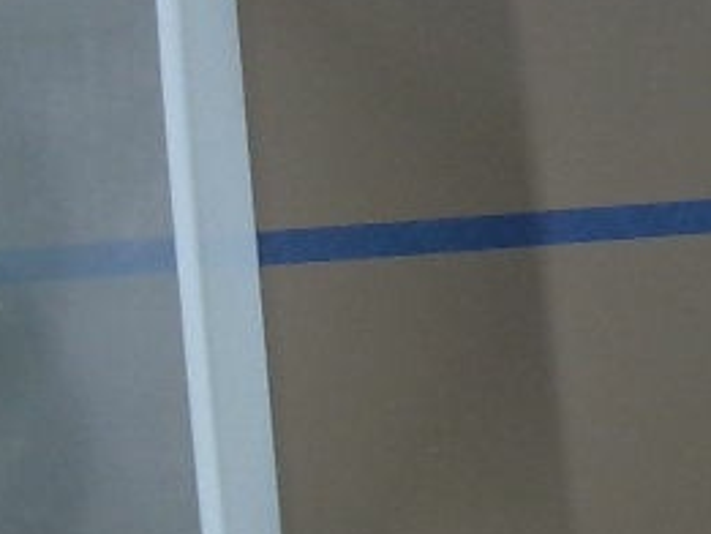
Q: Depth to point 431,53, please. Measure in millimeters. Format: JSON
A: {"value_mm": 372}
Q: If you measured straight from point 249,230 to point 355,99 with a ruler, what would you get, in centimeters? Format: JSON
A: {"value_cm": 5.0}
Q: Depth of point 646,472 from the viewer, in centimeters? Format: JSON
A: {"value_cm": 34.6}
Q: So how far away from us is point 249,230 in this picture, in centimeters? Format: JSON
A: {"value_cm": 35.9}
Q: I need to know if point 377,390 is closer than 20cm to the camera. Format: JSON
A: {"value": false}
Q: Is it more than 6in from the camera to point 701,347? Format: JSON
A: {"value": true}
